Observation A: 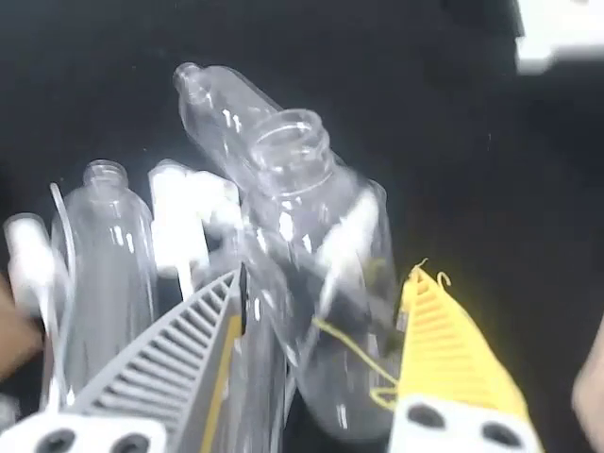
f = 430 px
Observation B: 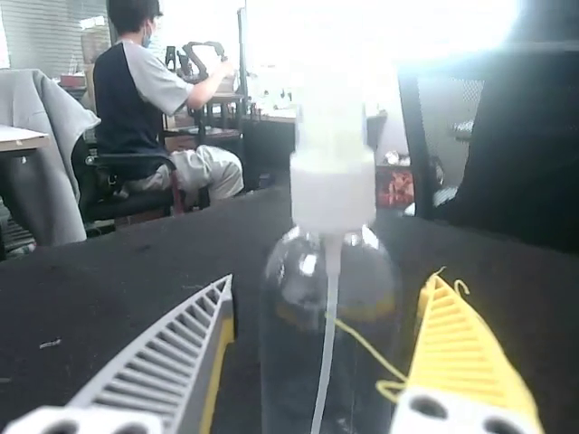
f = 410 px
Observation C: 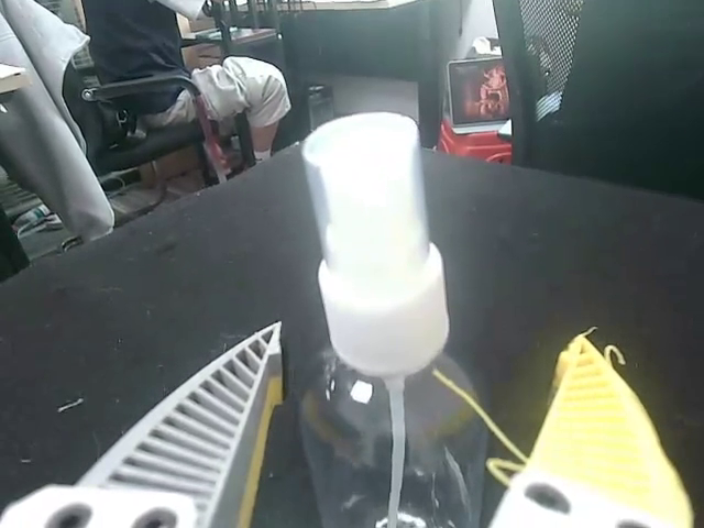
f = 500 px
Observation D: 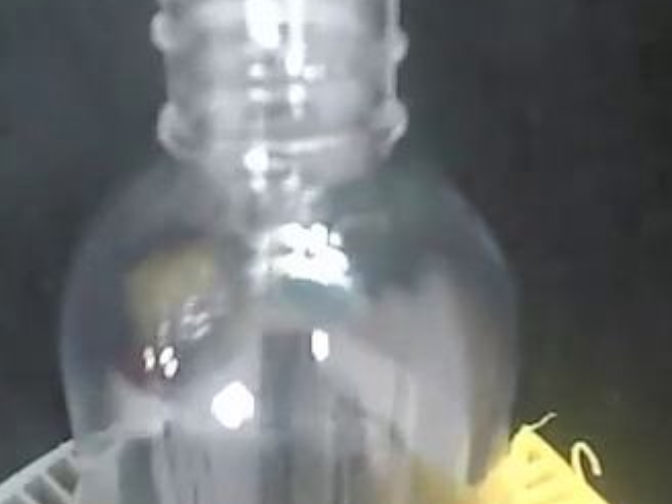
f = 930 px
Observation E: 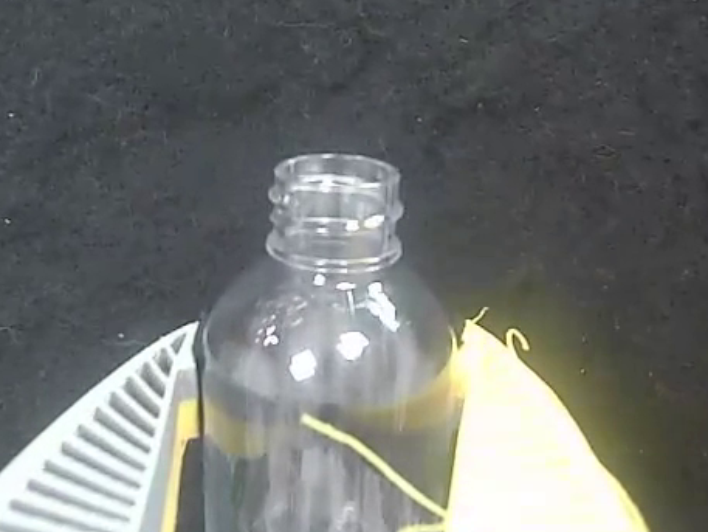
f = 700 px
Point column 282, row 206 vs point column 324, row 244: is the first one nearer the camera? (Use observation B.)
Nope

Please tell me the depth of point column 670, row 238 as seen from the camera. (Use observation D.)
About 109 millimeters

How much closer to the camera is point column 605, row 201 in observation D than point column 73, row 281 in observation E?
76 millimeters

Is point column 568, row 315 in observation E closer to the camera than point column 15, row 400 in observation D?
Nope

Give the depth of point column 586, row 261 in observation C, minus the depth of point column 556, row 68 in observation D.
199 millimeters

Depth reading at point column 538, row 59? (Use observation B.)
About 437 millimeters

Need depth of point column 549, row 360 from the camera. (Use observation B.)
About 231 millimeters

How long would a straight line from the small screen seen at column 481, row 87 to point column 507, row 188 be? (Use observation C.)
About 1267 millimeters

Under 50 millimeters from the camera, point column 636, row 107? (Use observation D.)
Nope

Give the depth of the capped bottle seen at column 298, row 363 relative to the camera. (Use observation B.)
About 112 millimeters

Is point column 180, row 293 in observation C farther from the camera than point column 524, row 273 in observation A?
Yep

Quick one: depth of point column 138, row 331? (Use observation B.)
About 253 millimeters

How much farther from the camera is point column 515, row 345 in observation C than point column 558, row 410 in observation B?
51 millimeters

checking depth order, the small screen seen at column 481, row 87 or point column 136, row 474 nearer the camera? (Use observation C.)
Point column 136, row 474

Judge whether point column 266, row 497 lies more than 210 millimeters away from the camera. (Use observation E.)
Nope

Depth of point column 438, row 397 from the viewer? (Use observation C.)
About 97 millimeters

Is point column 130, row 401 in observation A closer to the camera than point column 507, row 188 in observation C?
Yep

